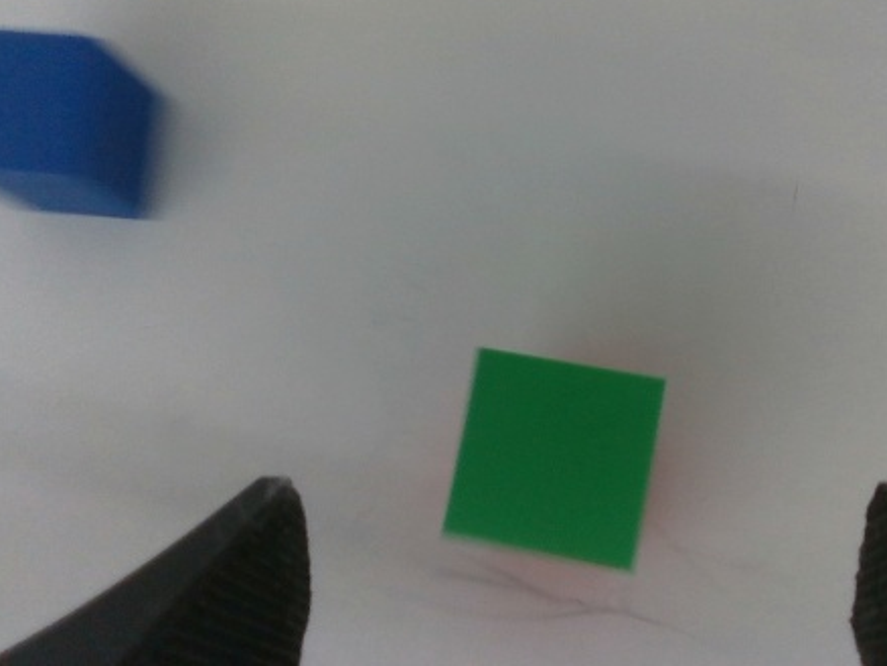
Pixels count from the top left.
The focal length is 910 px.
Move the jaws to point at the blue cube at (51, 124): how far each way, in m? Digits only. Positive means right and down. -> -0.173, -0.018
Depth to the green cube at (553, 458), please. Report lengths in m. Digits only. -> 0.238
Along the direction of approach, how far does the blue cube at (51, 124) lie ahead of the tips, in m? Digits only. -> 0.217
